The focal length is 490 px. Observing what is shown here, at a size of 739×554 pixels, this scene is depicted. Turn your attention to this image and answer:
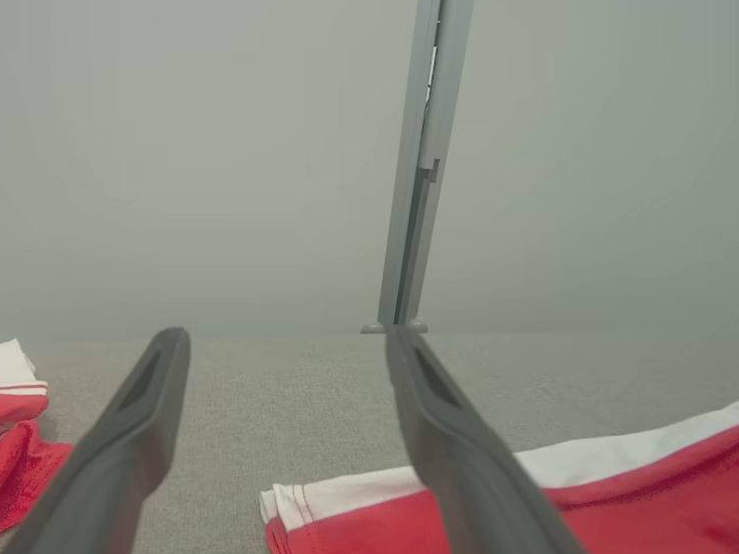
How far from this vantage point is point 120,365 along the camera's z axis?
390mm

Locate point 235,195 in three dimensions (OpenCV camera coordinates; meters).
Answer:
(-0.185, -0.112, 0.670)

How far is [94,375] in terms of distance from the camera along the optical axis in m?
0.367

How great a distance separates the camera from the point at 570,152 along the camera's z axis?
0.783m

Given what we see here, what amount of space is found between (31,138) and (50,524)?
0.676 m

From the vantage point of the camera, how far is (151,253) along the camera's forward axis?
0.663 meters

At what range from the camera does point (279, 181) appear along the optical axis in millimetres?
681

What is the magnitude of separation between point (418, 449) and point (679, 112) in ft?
2.904

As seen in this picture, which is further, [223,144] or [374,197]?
[374,197]

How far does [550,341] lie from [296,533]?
370 millimetres

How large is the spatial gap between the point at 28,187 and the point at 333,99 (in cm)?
41.6

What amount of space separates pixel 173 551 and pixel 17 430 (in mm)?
115

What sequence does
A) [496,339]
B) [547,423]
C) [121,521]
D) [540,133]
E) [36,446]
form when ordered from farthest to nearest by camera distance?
[540,133], [496,339], [547,423], [36,446], [121,521]

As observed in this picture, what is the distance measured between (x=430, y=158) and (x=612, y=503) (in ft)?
1.791

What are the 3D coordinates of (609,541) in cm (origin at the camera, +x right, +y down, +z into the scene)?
(12.1, 13.4, 25.7)

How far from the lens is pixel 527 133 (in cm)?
75.8

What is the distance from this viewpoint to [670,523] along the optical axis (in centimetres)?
26.7

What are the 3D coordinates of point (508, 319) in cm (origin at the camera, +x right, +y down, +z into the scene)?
(23.0, 7.4, 86.7)

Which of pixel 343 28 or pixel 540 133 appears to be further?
pixel 540 133

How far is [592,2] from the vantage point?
71.4 cm

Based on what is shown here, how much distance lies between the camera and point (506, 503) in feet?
0.223

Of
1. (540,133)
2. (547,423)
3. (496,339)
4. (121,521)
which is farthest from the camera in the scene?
(540,133)
